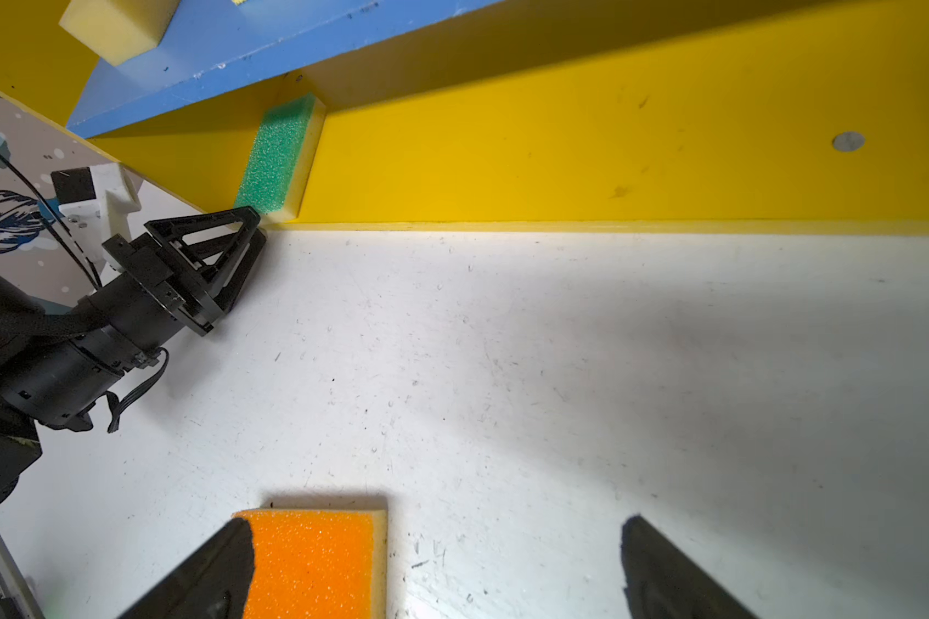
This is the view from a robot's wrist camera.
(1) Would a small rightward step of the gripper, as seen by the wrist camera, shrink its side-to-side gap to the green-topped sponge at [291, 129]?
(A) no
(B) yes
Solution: (A) no
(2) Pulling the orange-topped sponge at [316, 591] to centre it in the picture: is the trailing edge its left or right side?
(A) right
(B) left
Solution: (B) left
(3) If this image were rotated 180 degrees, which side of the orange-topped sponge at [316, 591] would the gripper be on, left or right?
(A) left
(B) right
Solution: (A) left
